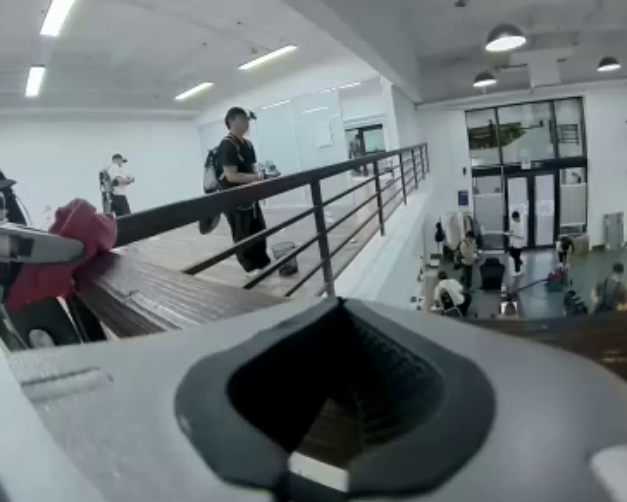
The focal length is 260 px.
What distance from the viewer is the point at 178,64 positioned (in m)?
4.369

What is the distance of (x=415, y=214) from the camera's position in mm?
3197

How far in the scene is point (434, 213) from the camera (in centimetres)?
691.3

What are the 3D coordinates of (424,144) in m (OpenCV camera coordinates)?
(2.873, -2.646, 5.857)

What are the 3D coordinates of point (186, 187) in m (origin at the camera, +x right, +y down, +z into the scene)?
(-3.334, -1.503, 6.375)

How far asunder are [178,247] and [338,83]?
398.3 cm

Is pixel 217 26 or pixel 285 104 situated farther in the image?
pixel 285 104

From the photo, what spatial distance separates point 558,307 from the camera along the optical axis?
13.480 feet

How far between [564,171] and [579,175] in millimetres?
502

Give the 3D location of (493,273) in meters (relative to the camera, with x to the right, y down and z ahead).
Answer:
(3.412, 0.616, 4.456)

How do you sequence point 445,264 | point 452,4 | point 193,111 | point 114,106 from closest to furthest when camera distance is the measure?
point 452,4 → point 114,106 → point 193,111 → point 445,264

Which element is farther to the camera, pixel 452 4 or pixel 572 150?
pixel 572 150

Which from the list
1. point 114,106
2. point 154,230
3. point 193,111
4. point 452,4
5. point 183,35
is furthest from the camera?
point 193,111

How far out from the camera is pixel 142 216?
2.348 feet

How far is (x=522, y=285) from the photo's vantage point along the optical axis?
16.947ft

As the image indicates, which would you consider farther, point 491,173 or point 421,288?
point 491,173

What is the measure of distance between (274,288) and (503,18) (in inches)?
234.93

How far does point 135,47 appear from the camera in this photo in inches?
130.09

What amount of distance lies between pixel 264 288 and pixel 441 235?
20.374 ft

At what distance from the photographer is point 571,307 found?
12.164 ft

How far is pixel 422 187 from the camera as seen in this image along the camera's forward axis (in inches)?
186.07

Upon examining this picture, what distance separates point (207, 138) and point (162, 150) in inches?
45.80

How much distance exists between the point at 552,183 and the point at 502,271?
144.60 inches
